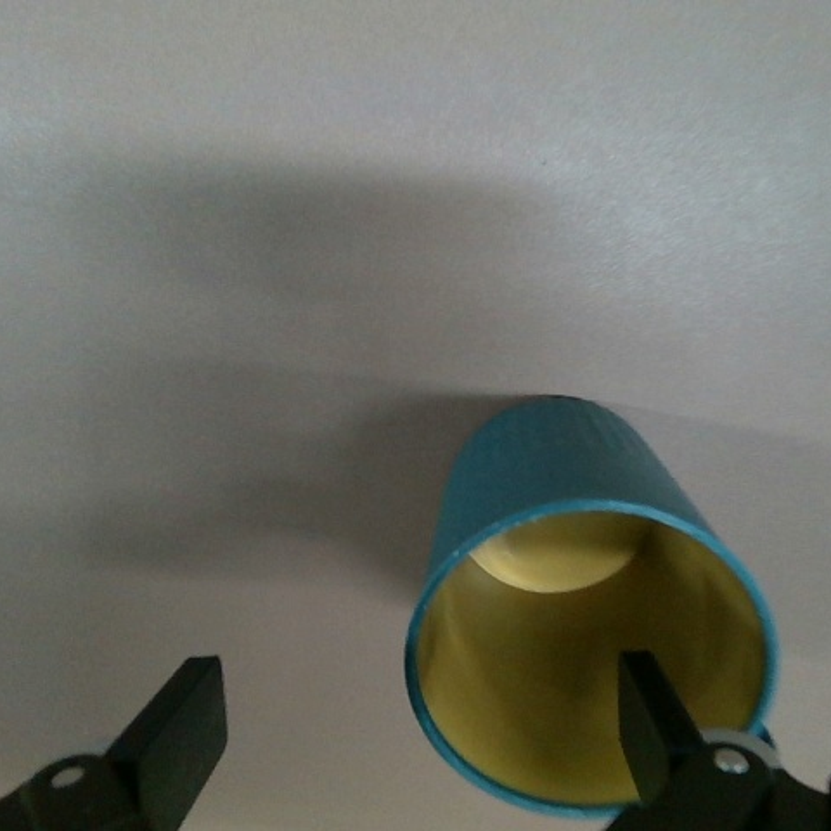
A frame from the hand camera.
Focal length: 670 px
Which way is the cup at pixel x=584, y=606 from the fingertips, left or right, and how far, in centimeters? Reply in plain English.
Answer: The left/right gap between the gripper fingers and the cup at pixel x=584, y=606 measures 5.1 cm to the right.
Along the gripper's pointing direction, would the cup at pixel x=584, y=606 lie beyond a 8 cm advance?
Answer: no
